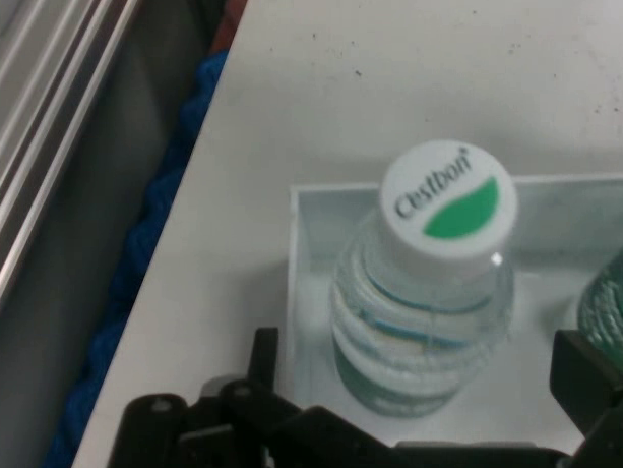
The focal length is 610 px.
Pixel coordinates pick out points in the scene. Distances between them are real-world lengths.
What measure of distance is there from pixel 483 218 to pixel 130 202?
1.876ft

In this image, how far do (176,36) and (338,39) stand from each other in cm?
36.1

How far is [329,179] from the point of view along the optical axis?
0.38 m

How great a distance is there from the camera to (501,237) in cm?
13.9

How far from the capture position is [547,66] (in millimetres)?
399

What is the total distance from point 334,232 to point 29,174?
242 mm

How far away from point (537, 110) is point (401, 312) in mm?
258

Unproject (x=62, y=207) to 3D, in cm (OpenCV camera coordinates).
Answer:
(-21.8, -2.4, 54.3)

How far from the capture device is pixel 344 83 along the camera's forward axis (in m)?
0.41

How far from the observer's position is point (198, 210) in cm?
37.8

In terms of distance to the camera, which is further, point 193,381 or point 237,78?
point 237,78

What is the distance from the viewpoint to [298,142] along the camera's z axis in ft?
1.29

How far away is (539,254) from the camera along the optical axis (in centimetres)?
33.5

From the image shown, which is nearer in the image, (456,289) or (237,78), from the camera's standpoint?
(456,289)

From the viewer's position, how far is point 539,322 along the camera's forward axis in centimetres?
32.5

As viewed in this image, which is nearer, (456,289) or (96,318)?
(456,289)

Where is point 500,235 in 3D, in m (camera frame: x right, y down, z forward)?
(0.043, 0.000, 0.139)

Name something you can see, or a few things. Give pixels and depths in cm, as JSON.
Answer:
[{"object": "capped bottle", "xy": [433, 297], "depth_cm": 16.6}]
